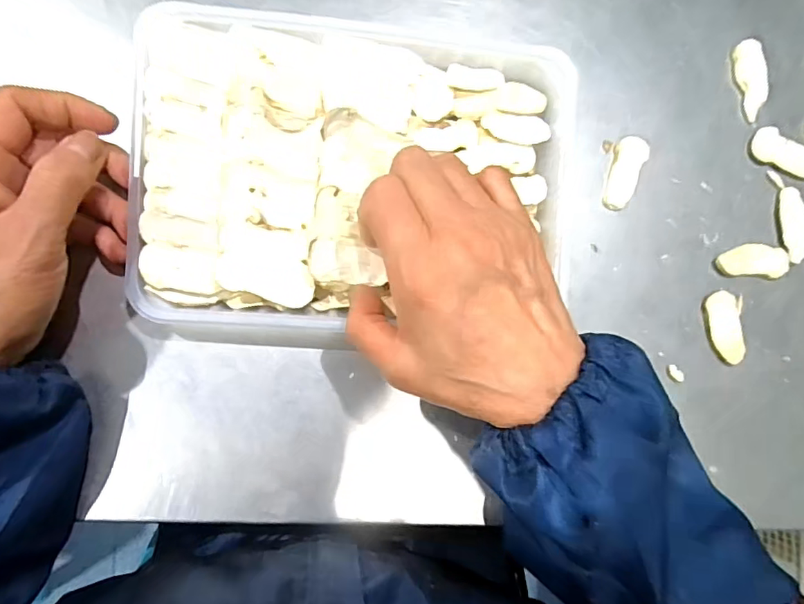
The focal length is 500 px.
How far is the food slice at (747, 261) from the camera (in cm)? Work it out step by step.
Edge pixels: (715, 259), (790, 263)
Physical span ≈ 4.8 cm
Apparent span = √((790 - 715)² + (263 - 259)²) = 75 px
Distance = focal length · physical span / apparent span = 500 · 4.8 / 75 = 32.0 cm
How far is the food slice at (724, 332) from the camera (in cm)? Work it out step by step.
Edge pixels: (722, 290), (730, 365)
Physical span ≈ 4.8 cm
Apparent span = √((730 - 722)² + (365 - 290)²) = 75 px
Distance = focal length · physical span / apparent span = 500 · 4.8 / 75 = 32.0 cm
